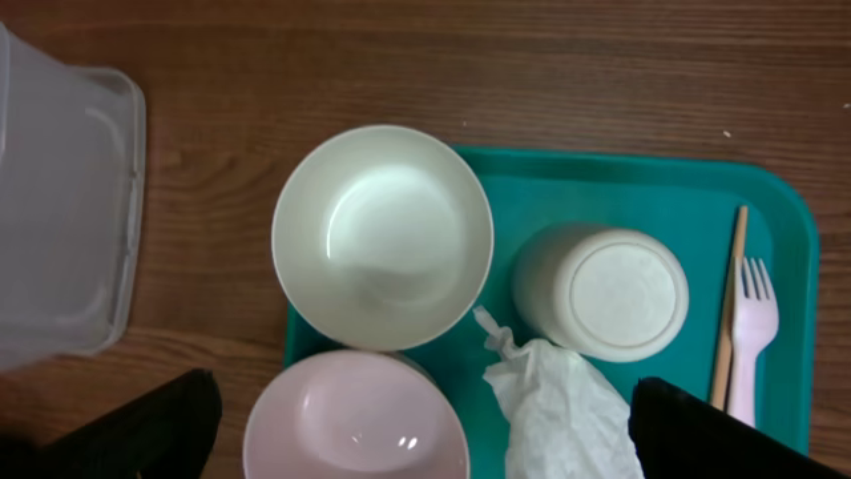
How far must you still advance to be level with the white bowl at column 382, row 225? Close to 180 mm.
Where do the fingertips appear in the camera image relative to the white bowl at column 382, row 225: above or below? The fingertips appear below the white bowl at column 382, row 225 in the camera image.
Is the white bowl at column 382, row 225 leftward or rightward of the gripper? left
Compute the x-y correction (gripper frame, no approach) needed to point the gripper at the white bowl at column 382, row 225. You'd move 28 mm left and 40 mm down.
